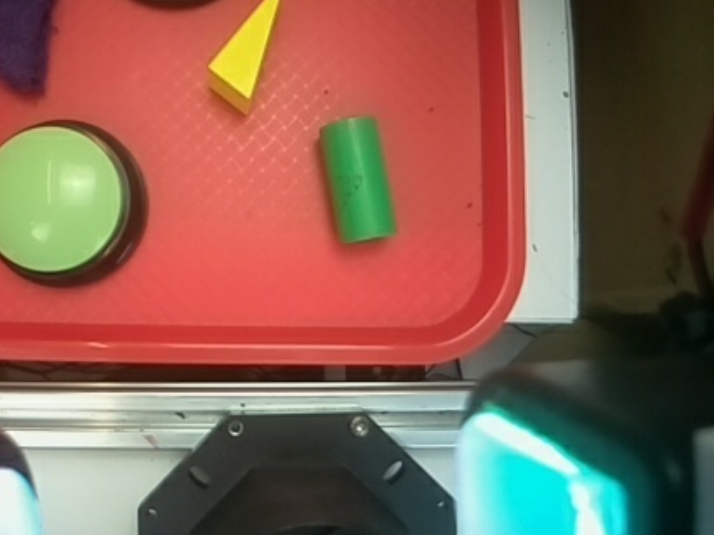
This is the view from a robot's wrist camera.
Find the tray and give the pixel.
Answer:
(x=157, y=330)
Give a pixel on the wedge, and its distance along the optical axis in cm.
Answer:
(x=249, y=51), 27 cm
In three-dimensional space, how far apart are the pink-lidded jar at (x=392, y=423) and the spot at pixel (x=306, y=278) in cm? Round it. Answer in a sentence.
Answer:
I'd need a view that shows the pink-lidded jar, and this one doesn't.
What is the true 3D distance from the green button at (x=58, y=198) to the spot at pixel (x=513, y=188) in cm? Round it. Answer in a sentence.
Answer:
The distance separating the green button at (x=58, y=198) and the spot at pixel (x=513, y=188) is roughly 23 cm.
Find the distance between the spot at pixel (x=553, y=191) and the peg at (x=358, y=179). (Unit: cm) Round it. Answer in a sentence.
Answer:
distance from the spot at pixel (x=553, y=191) to the peg at (x=358, y=179) is roughly 12 cm
